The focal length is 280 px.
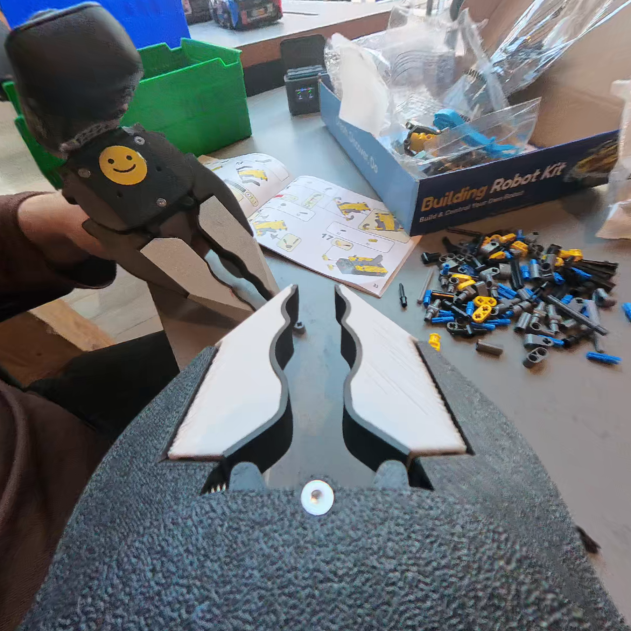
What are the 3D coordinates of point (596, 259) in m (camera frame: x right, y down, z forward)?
(0.241, -0.048, 0.237)

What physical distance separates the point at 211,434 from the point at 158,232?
172 millimetres

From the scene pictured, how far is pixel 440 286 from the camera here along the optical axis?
238 millimetres

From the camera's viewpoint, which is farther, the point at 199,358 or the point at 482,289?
the point at 482,289

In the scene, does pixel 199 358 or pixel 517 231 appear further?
pixel 517 231

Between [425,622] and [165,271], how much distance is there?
20.4cm

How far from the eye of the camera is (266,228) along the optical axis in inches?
11.63

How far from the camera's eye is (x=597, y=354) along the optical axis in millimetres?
182

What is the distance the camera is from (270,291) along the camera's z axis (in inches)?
8.64

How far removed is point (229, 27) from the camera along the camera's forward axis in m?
0.688

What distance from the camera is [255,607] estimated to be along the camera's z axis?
39mm

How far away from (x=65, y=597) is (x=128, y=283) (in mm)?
1535

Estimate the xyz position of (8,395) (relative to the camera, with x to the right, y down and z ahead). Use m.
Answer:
(-0.260, 0.068, 0.243)

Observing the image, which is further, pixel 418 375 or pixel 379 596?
pixel 418 375

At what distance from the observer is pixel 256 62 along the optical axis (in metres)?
0.571

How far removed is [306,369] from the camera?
8.07 inches

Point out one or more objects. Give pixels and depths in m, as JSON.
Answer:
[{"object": "green bin", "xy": [187, 94], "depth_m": 0.378}, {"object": "blue kit box", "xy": [456, 196], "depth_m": 0.250}]

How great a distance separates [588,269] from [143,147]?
0.342 meters
